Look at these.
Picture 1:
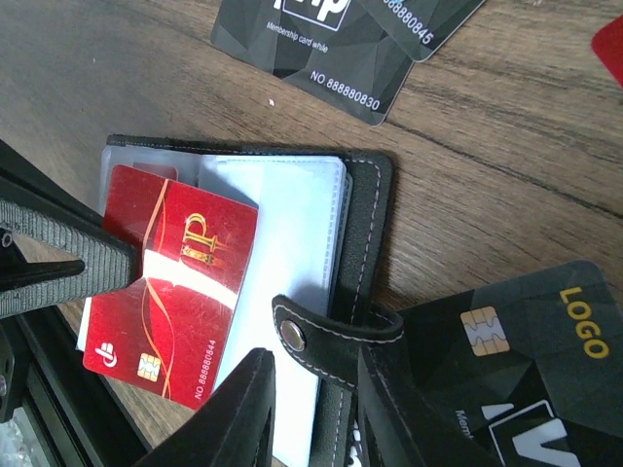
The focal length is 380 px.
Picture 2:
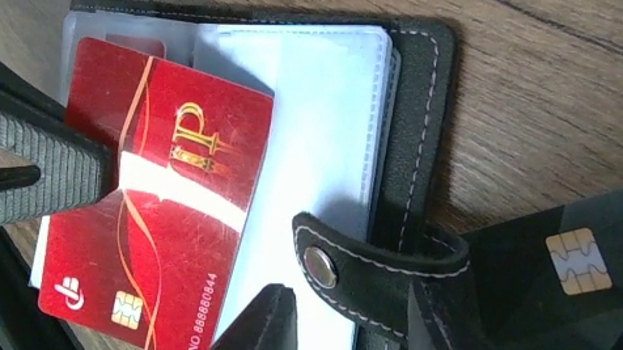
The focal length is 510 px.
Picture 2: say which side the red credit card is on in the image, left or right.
Left

